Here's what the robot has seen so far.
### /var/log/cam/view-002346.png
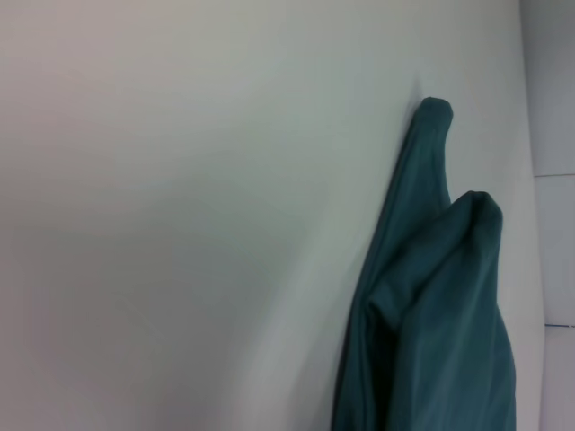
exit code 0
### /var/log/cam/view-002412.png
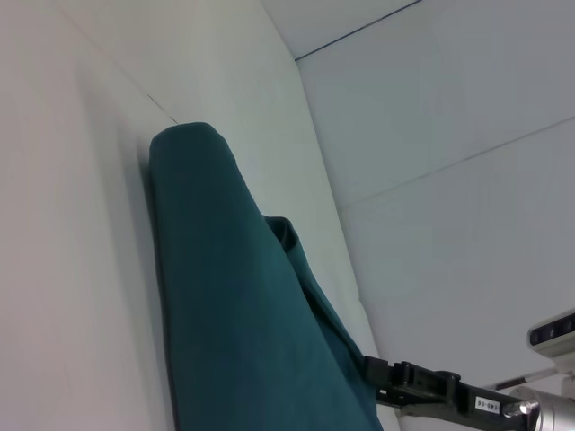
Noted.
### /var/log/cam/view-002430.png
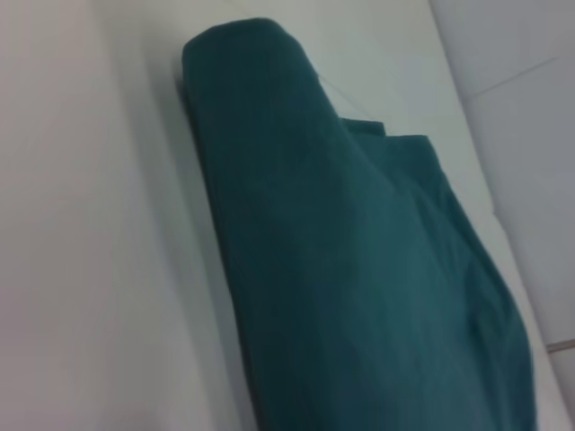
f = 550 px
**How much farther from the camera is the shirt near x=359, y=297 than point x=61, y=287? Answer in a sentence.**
That's about 4.4cm.

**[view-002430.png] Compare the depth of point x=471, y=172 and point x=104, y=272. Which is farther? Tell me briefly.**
Point x=471, y=172.

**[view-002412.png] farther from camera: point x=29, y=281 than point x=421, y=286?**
No

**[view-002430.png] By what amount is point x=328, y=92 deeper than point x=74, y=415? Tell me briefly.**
Roughly 25.3cm farther from the camera.

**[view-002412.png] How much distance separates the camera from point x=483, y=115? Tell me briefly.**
96.8cm from the camera.

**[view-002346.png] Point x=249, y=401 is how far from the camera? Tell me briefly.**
Estimated at 14.8cm.

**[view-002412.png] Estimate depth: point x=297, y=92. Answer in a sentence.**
Point x=297, y=92 sits about 107.9cm away.

